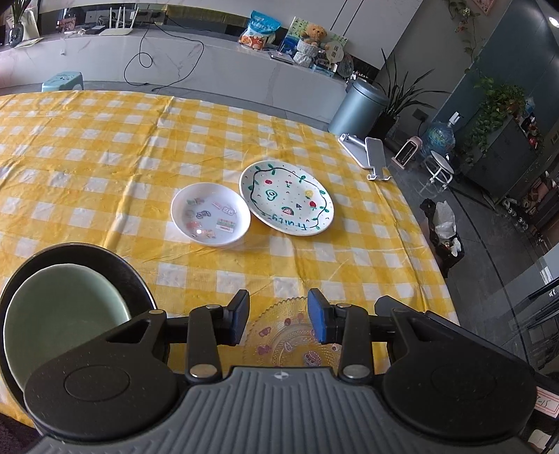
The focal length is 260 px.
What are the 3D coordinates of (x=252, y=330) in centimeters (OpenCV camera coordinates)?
(-2.7, 9.6, 24.4)

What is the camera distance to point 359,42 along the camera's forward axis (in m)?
1.404

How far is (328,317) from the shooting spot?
0.337 ft

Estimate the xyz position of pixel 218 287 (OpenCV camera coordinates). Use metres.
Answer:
(-0.066, 0.058, 0.269)

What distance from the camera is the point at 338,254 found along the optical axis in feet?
1.192

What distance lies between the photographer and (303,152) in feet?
1.634

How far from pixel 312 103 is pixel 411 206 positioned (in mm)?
905

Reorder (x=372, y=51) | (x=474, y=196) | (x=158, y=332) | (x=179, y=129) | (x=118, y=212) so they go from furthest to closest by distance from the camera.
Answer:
(x=474, y=196) → (x=372, y=51) → (x=179, y=129) → (x=118, y=212) → (x=158, y=332)

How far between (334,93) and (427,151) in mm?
1082

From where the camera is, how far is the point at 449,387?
0.046 metres

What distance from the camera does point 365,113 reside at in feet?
4.571

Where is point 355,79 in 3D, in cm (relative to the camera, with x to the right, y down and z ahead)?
(50.2, -102.9, 147.2)

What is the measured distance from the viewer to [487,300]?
4.076 feet

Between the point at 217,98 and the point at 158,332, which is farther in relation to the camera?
the point at 217,98

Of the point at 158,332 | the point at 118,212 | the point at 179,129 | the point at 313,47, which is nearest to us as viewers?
the point at 158,332

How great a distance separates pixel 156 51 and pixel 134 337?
159.9 centimetres

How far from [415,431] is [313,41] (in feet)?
5.869

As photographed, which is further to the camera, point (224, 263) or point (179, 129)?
point (179, 129)

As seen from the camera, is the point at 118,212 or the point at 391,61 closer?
the point at 118,212

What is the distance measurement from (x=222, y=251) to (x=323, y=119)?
1.609 m

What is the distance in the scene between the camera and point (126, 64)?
42.51 inches

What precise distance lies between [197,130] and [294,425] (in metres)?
0.465

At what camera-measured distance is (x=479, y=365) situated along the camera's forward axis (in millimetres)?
50
